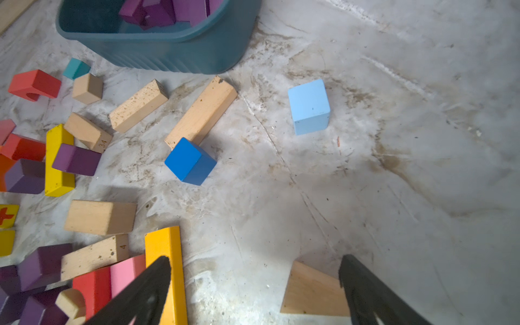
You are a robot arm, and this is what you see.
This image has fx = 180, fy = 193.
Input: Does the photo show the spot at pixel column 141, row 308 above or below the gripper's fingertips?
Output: Below
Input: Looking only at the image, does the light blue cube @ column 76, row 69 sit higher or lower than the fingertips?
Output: Higher
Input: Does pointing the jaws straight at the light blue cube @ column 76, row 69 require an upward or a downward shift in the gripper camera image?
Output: Up
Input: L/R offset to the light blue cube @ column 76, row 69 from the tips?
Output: Left 27.5 cm
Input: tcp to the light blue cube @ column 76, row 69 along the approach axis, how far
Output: About 24.0 cm
